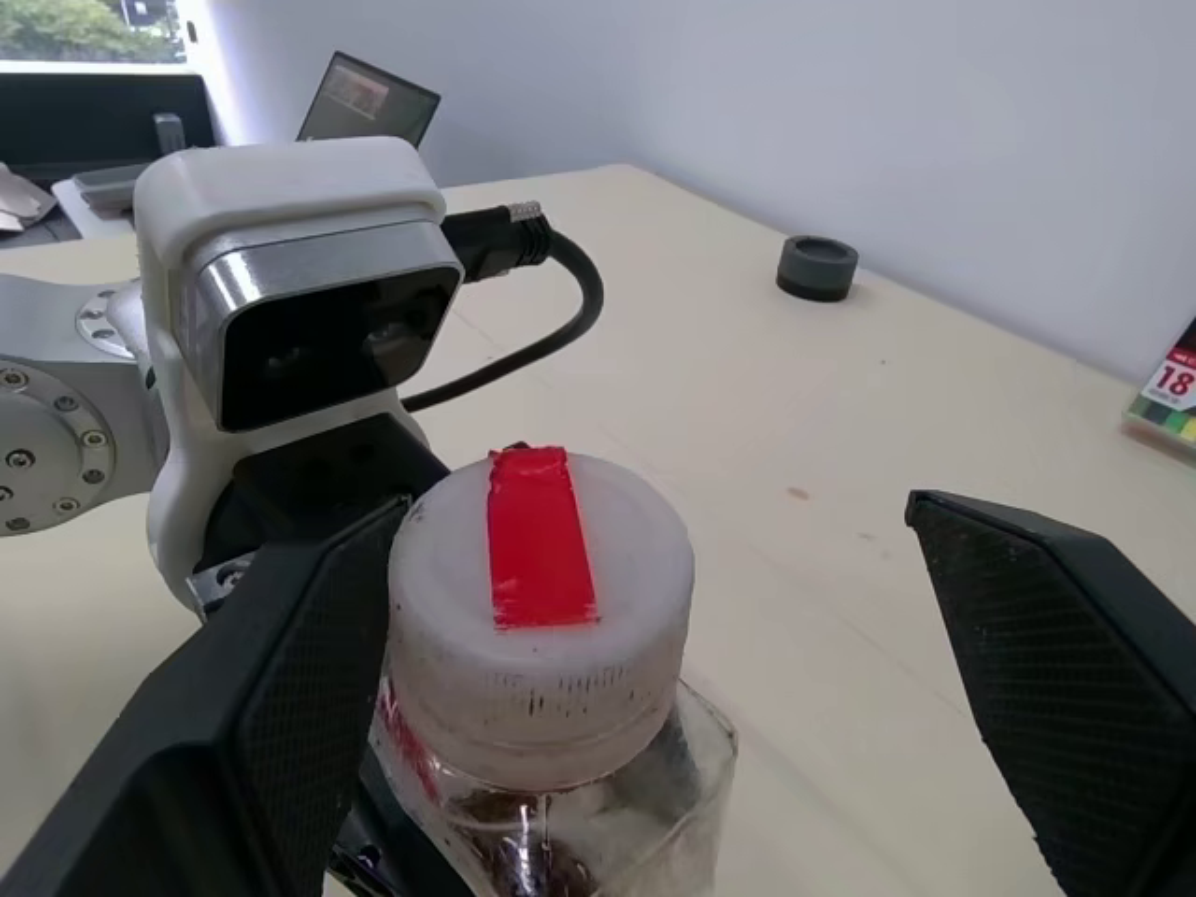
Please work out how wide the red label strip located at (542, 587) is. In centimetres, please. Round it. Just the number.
1

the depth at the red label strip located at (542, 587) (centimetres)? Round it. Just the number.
9

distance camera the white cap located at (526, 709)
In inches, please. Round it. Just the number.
3

